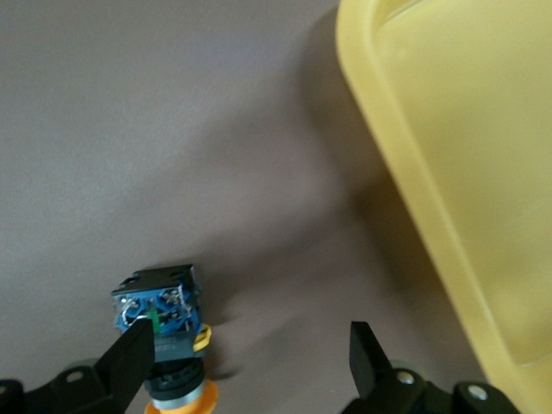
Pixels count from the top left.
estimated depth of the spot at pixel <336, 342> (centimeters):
19.6
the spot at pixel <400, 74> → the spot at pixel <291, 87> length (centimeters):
5.5
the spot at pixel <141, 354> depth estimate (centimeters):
13.6
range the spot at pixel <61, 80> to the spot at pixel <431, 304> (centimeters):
23.1
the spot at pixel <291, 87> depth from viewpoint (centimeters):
16.6
